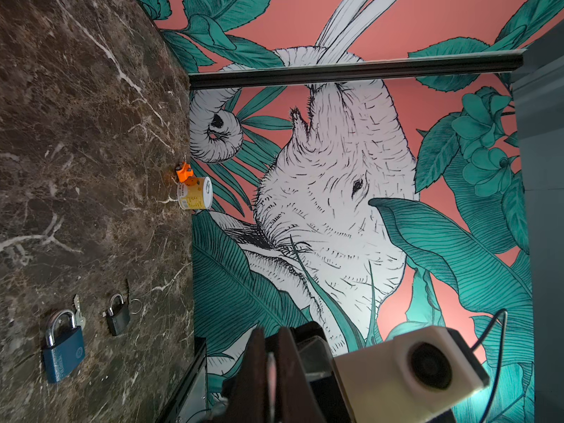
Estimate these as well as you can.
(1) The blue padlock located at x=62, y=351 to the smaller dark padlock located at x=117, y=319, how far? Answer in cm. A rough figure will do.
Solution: about 9 centimetres
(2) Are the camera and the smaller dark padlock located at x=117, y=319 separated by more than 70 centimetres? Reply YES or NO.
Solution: NO
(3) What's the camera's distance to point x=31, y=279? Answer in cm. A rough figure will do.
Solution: about 22 centimetres
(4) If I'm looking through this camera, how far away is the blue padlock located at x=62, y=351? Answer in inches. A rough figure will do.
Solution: about 9 inches
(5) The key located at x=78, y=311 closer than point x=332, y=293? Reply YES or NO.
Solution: YES
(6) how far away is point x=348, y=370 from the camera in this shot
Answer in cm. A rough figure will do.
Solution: about 17 centimetres
